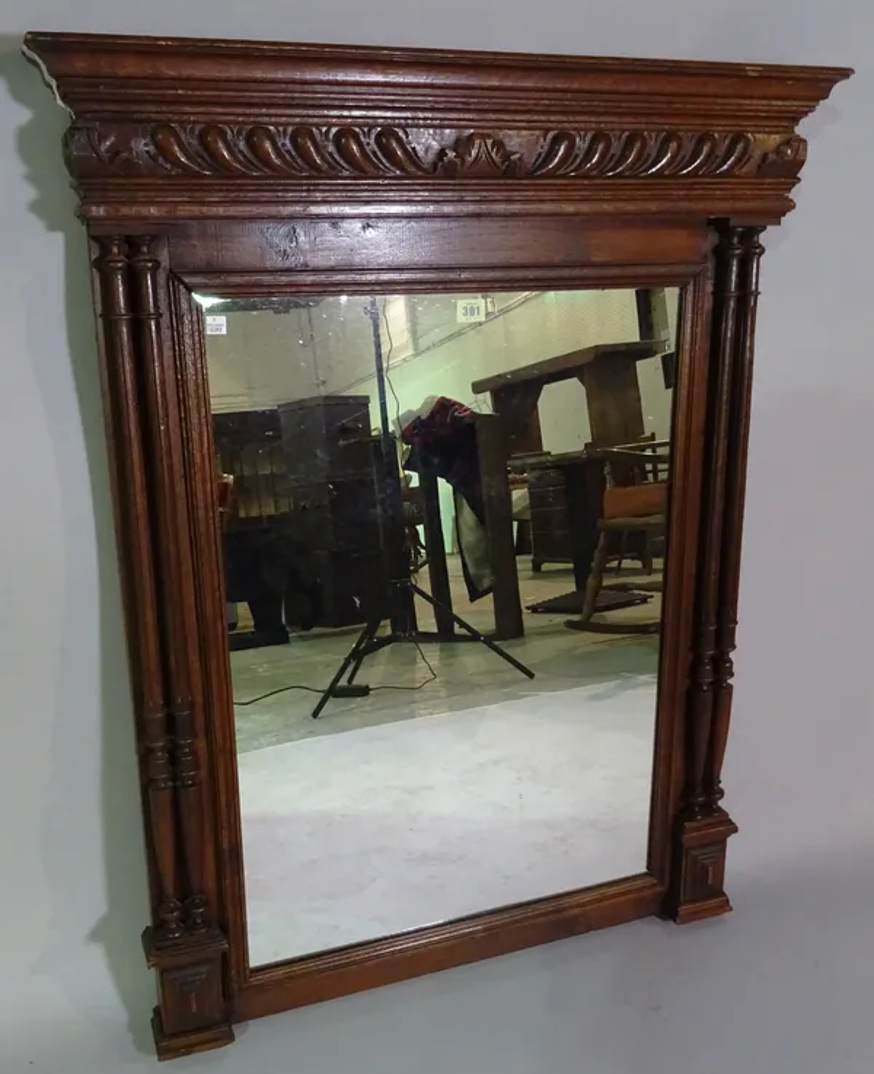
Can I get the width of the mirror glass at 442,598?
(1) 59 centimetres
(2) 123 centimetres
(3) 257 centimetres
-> 1
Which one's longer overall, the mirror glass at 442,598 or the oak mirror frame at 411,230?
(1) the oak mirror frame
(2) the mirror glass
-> 1
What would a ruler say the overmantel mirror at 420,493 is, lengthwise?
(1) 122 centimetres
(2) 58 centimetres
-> 1
